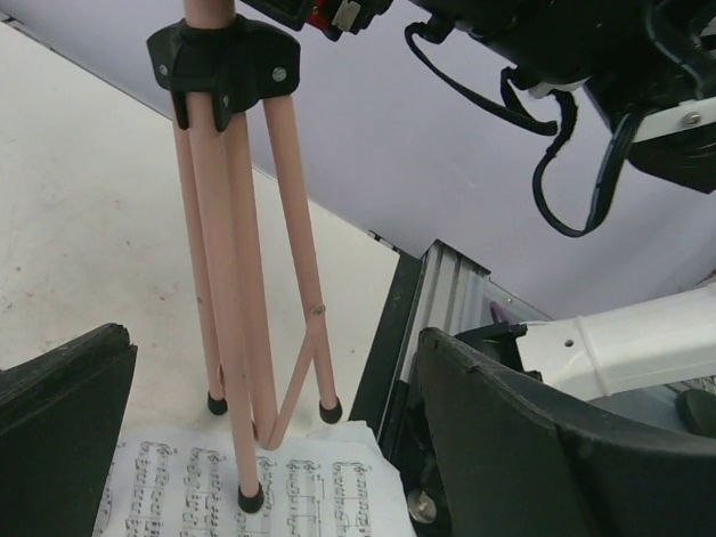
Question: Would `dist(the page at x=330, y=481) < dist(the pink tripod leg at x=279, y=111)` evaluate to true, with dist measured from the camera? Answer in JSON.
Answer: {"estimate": "no"}

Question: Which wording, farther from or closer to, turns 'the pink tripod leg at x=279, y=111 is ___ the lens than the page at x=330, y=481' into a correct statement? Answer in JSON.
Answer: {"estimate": "closer to"}

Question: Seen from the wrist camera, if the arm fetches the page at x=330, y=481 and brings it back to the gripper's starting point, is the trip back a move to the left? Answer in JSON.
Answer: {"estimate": "yes"}

